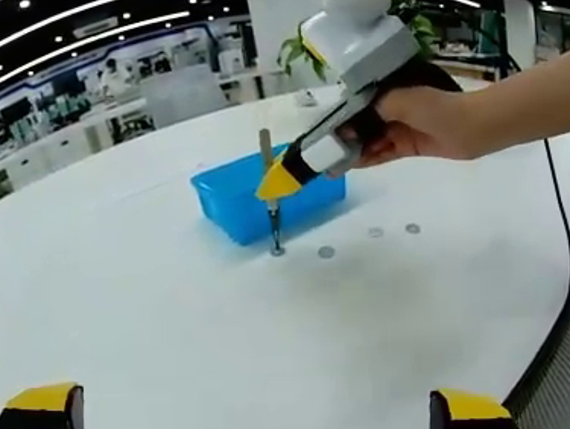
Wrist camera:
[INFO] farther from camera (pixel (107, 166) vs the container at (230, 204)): pixel (107, 166)
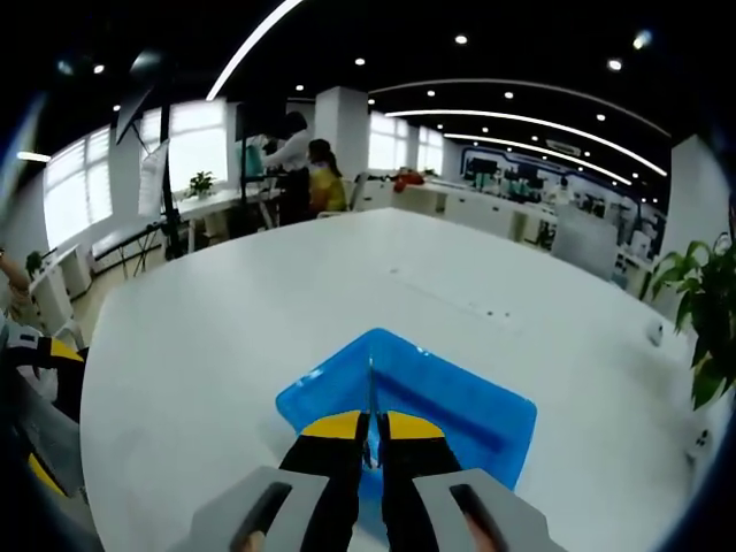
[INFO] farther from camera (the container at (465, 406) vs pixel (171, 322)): pixel (171, 322)
